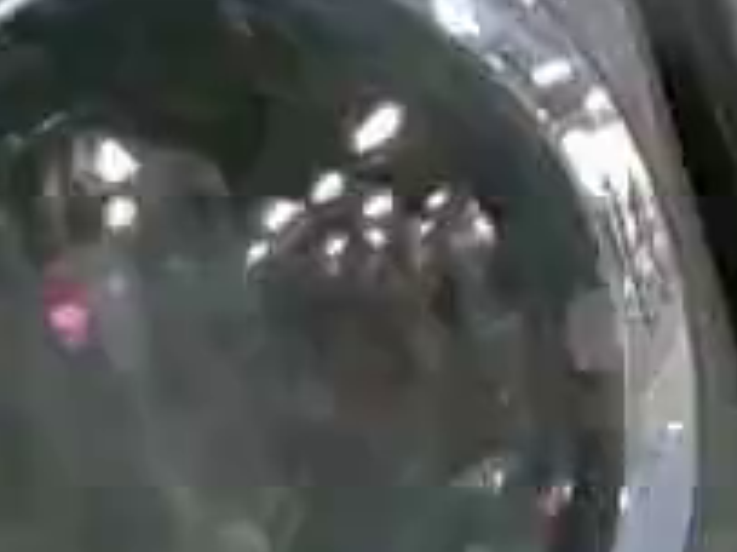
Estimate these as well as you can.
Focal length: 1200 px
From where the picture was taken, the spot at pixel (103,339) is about 58.7 cm away.
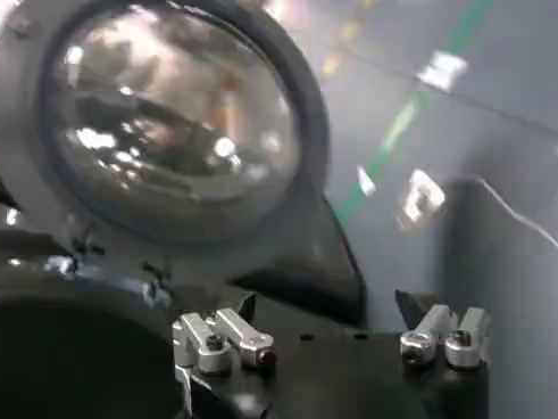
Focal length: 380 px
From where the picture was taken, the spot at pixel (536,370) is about 35.9 cm away.
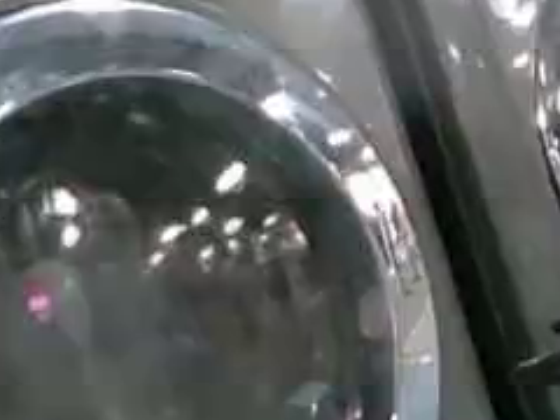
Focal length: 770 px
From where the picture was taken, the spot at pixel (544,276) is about 85.0 cm away.
